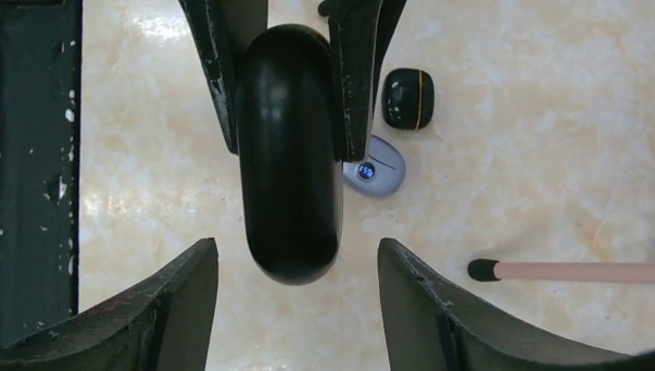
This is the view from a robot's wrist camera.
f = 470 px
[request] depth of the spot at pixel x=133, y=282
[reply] The depth is 38.3 centimeters.
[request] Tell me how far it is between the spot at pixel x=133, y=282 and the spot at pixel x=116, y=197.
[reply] About 7.2 centimeters, straight-line.
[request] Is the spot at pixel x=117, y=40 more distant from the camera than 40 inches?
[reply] No
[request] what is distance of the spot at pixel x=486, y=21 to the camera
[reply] Its depth is about 44.0 centimeters.
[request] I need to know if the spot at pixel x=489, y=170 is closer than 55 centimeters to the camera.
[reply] Yes
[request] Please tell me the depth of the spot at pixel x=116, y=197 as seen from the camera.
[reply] Estimated at 38.8 centimeters.
